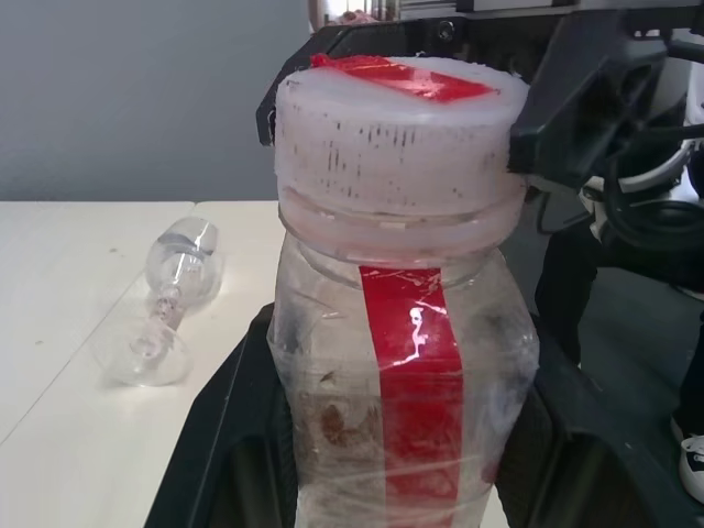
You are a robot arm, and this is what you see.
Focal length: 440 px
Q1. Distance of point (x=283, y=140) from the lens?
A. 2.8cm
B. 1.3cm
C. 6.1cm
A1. C. 6.1cm

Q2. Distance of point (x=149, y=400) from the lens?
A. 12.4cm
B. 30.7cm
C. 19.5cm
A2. B. 30.7cm

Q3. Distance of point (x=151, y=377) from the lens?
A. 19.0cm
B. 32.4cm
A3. B. 32.4cm

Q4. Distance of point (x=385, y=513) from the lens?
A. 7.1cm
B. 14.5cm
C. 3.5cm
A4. A. 7.1cm

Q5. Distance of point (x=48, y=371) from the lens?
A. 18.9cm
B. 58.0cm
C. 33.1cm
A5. C. 33.1cm

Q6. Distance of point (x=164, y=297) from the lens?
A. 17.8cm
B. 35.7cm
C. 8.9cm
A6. B. 35.7cm

